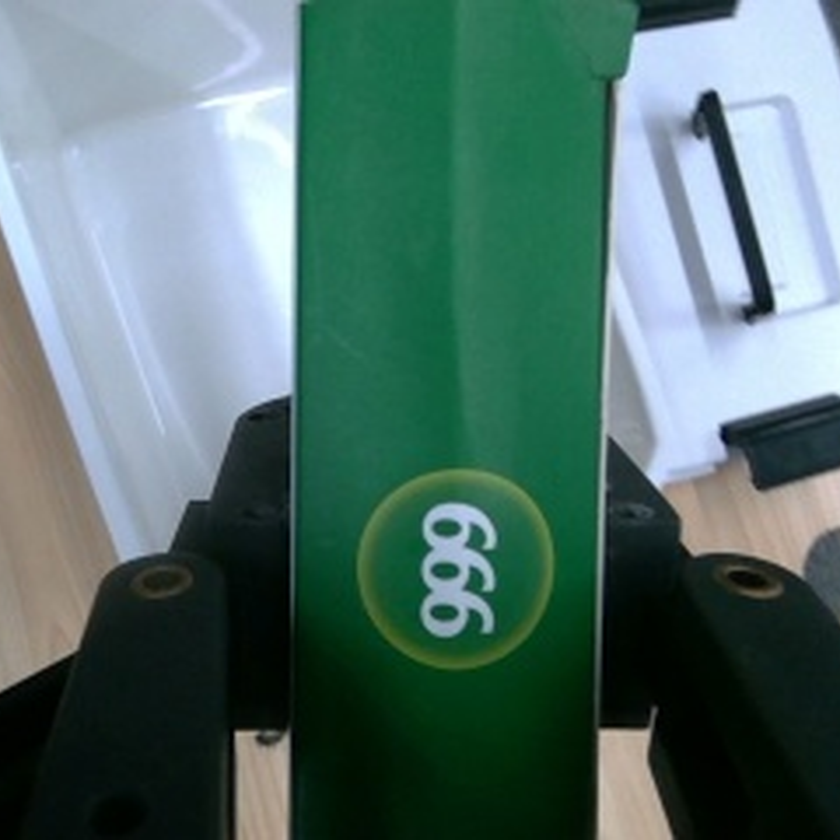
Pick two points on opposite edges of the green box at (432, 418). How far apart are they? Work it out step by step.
Actual span: about 2.8 cm
Endpoints: (295, 417), (599, 421)
Span in pixels = sqrt((599 - 295)^2 + (421 - 417)^2) = 304 px
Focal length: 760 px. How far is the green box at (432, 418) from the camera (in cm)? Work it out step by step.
Distance = focal length * actual span / span in pixels = 760 * 2.8 / 304 = 7.0 cm
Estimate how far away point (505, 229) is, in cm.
6.9
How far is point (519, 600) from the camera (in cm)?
7.0
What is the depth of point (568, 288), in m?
0.069
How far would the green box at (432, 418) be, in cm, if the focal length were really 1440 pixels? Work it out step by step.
Distance = focal length * actual span / span in pixels = 1440 * 2.8 / 304 = 13.3 cm
